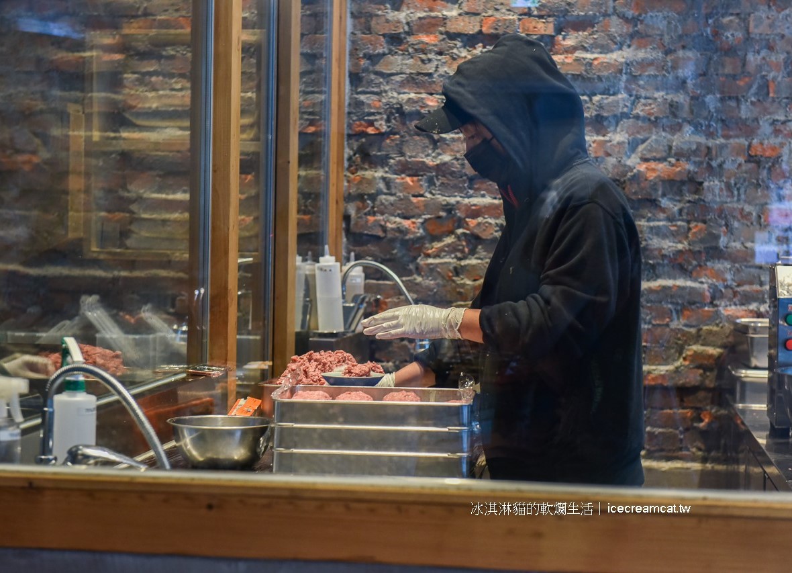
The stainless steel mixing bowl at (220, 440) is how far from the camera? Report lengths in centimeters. It's 226.0 cm away.
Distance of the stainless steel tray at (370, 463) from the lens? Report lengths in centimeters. I'd estimate 218.8 cm.
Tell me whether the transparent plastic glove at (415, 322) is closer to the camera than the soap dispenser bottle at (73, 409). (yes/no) No.
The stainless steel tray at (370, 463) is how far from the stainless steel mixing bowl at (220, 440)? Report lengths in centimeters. About 28.2 cm.
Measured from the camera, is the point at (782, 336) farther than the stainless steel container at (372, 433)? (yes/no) Yes.
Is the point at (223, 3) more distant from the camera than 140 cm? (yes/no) Yes.
